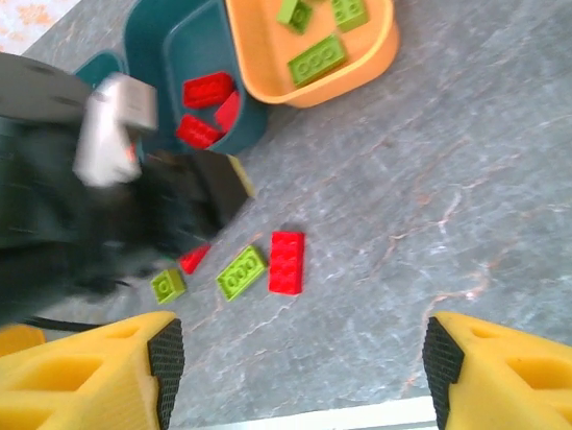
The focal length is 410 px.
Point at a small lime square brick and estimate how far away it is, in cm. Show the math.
Position in the image: (295, 12)
Endpoints: (281, 6), (309, 20)
Apparent span = √((309 - 281)² + (20 - 6)²) = 31 px
True span ≈ 3.6 cm
Depth = focal length × true span / apparent span = 410 × 3.6 / 31 = 47.6 cm
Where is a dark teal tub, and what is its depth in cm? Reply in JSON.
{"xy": [177, 38], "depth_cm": 57.1}
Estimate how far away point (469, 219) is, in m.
0.359
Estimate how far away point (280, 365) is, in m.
0.433
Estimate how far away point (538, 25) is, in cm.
34.9
